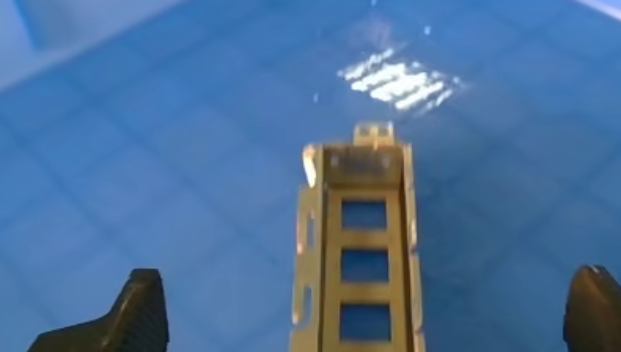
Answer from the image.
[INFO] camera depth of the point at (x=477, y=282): 24 cm
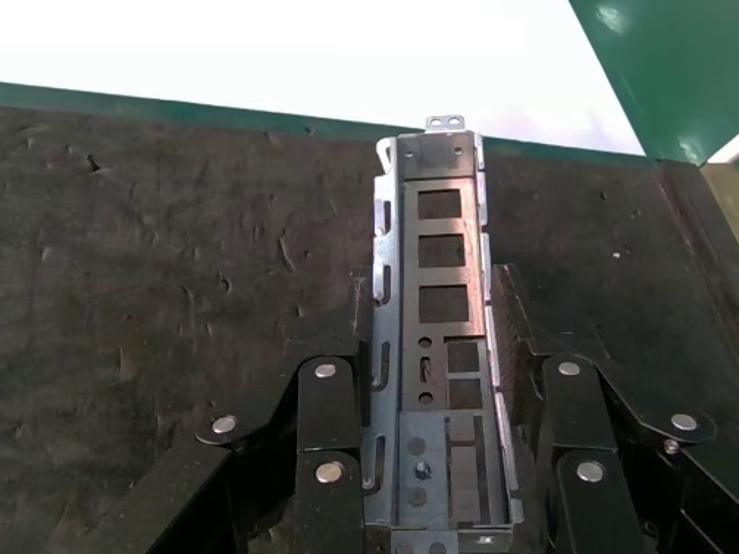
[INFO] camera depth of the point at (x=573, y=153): 29 cm
